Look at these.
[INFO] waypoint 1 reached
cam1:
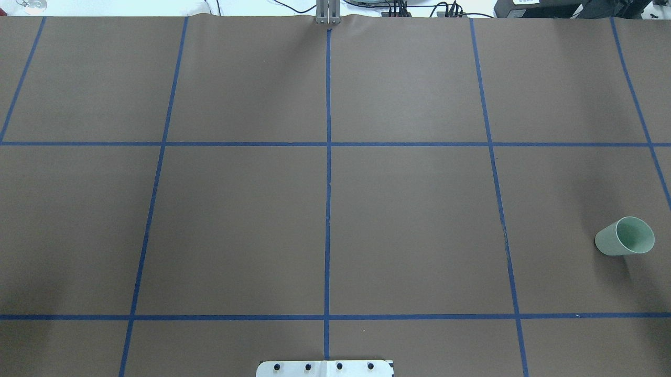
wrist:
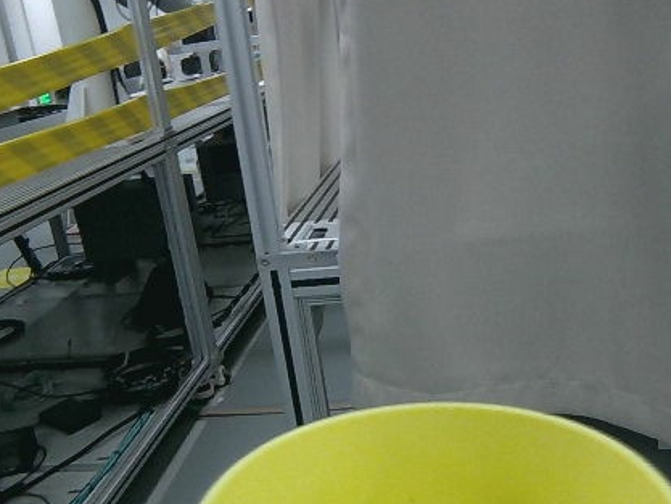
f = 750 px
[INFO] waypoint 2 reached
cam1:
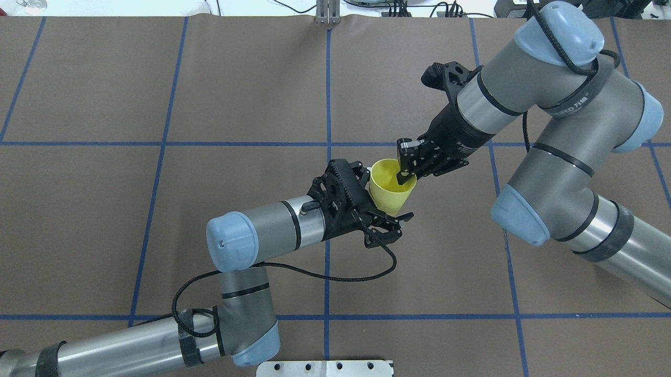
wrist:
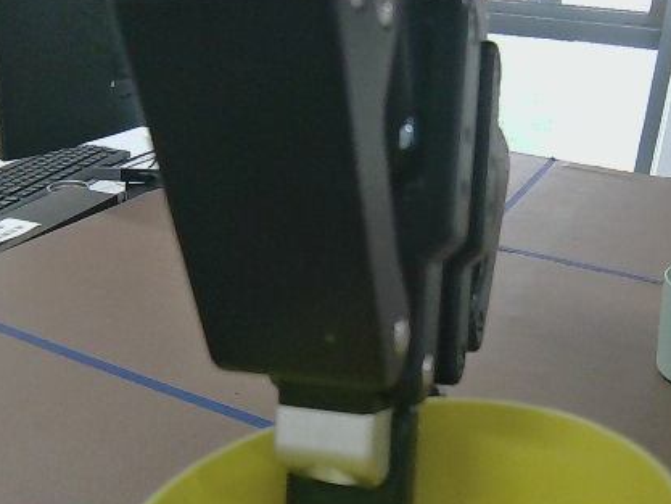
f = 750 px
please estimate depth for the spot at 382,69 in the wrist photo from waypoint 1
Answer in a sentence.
It's roughly 80.7 cm from the lens.
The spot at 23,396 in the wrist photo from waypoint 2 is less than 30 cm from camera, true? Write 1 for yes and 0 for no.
0
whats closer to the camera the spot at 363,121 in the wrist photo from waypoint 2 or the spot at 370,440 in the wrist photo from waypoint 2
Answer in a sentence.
The spot at 363,121 in the wrist photo from waypoint 2 is closer to the camera.
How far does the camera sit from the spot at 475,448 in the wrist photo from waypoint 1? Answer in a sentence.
The camera is 14.2 cm from the spot at 475,448 in the wrist photo from waypoint 1.
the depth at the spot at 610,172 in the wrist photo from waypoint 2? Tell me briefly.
Somewhere near 109.7 cm.
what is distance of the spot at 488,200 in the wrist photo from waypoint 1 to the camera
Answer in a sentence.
I'd say 84.7 cm.
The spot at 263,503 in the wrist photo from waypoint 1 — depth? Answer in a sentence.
I'd estimate 13.3 cm.
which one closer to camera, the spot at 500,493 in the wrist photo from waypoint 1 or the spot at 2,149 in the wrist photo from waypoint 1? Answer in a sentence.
The spot at 500,493 in the wrist photo from waypoint 1 is closer.
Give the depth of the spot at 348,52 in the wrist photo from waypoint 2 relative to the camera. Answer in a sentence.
That's 9.6 cm.
